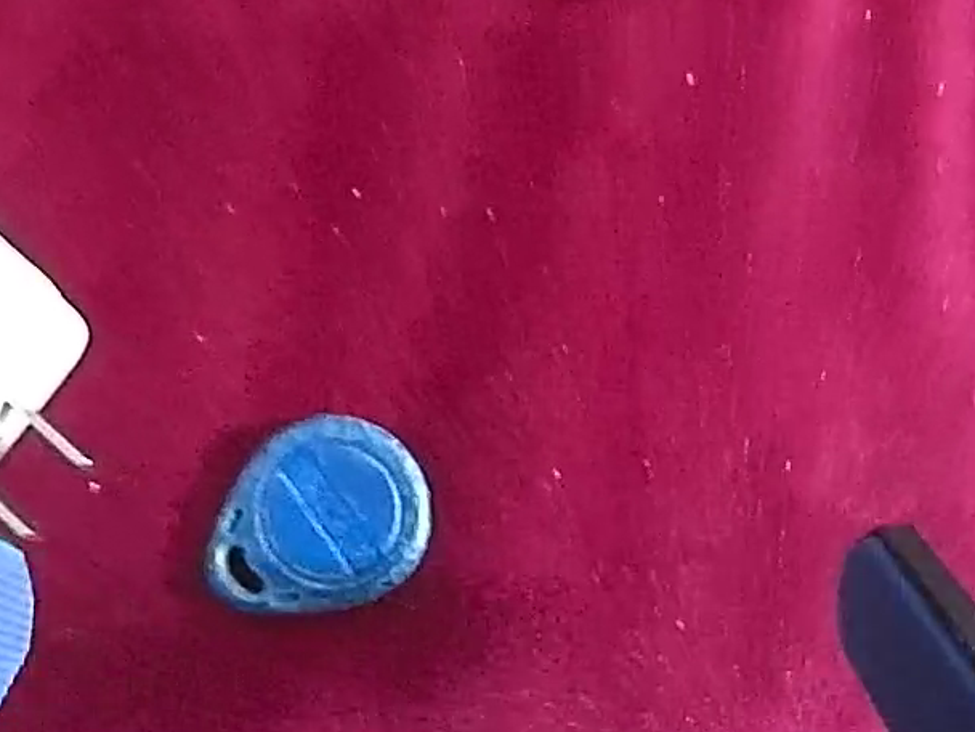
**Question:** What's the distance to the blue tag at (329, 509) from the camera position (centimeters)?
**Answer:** 13.4

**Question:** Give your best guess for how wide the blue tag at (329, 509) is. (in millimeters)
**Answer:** 30

